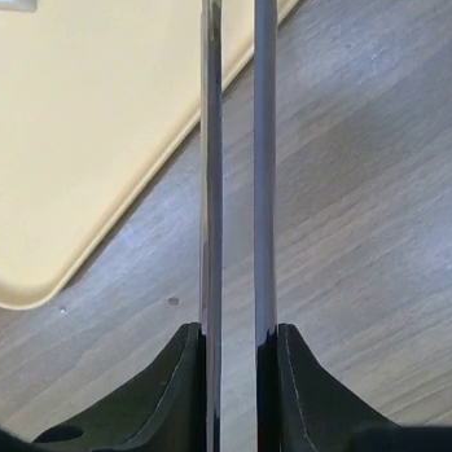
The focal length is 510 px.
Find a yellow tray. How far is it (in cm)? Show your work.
Position in the image: (5, 131)
Endpoints: (22, 13), (22, 307)
Span in the image = 307 - 13 = 294 px
True span ~ 15.3 cm
Depth = focal length * true span / span in the image = 510 * 15.3 / 294 = 26.5 cm
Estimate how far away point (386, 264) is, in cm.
25.8
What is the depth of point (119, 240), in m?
0.273
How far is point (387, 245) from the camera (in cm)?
25.5
